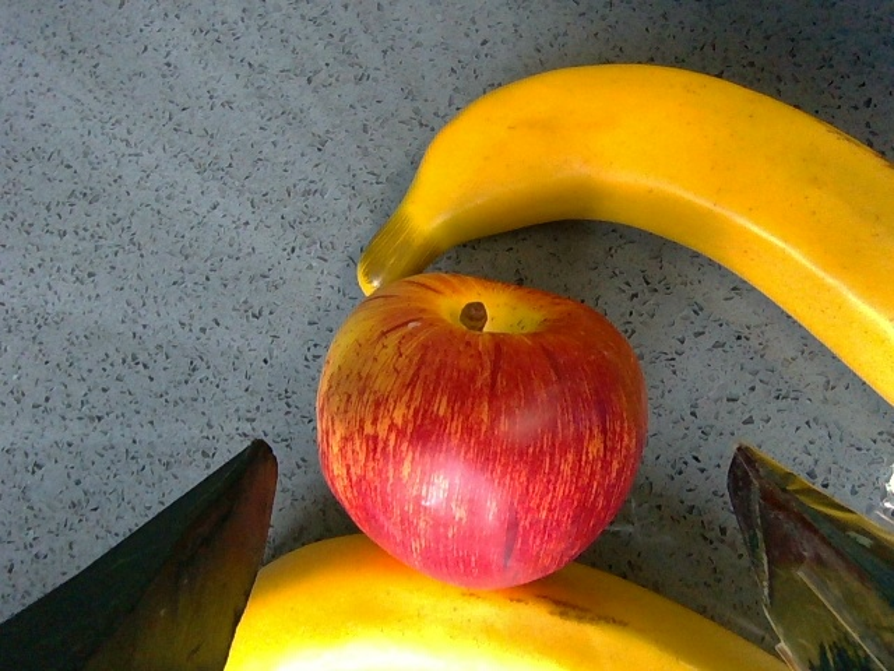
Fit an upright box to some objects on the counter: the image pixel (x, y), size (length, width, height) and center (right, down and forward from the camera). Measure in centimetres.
red apple: [482, 434]; [6.5, 6.4, 7.6]; [1.0, 2.1, 13.7] cm

